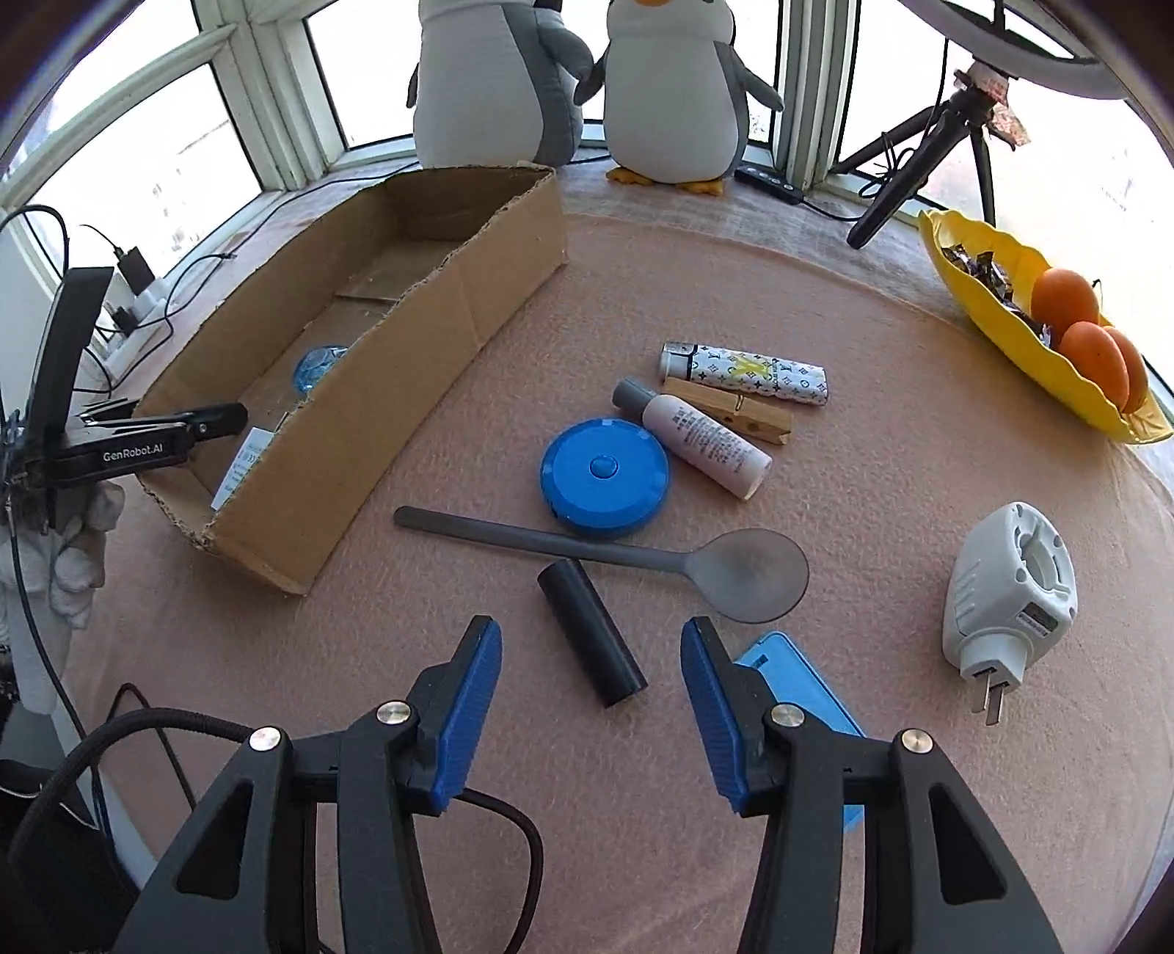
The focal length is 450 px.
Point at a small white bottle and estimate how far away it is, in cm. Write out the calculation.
Location: (703, 442)
Edges: (675, 454), (703, 413)
Span in the image = sqrt((703 - 675)^2 + (454 - 413)^2) = 50 px
Physical span ≈ 1.9 cm
Depth = focal length * physical span / span in the image = 450 * 1.9 / 50 = 17.1 cm
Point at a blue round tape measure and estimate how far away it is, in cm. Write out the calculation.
Location: (605, 472)
Edges: (540, 478), (668, 478)
Span in the image = 668 - 540 = 128 px
Physical span ≈ 4.8 cm
Depth = focal length * physical span / span in the image = 450 * 4.8 / 128 = 16.9 cm
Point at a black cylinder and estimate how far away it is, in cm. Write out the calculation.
Location: (601, 650)
Edges: (553, 564), (627, 696)
Span in the image = sqrt((627 - 553)^2 + (696 - 564)^2) = 151 px
Physical span ≈ 4.9 cm
Depth = focal length * physical span / span in the image = 450 * 4.9 / 151 = 14.6 cm
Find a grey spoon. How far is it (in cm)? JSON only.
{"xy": [752, 571], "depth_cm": 15.0}
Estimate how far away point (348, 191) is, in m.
0.410
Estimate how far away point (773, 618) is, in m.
0.141
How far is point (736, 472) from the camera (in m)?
0.160
